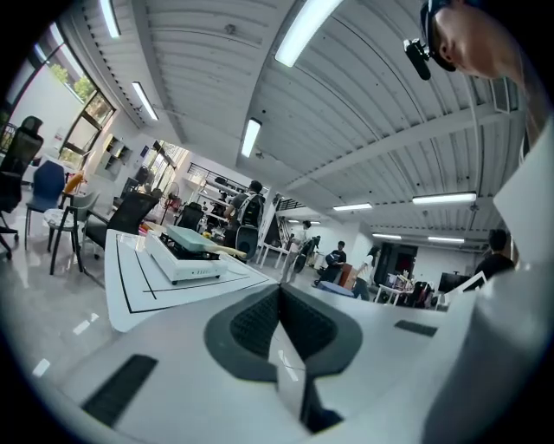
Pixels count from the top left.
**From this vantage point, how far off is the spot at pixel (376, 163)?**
Approx. 1.96 m

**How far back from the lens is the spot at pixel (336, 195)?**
Approx. 3.77 m

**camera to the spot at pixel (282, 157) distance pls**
Approx. 2.97 m

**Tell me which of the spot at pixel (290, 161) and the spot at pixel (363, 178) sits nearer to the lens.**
The spot at pixel (363, 178)

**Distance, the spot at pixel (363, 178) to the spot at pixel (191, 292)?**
Approx. 3.29 m

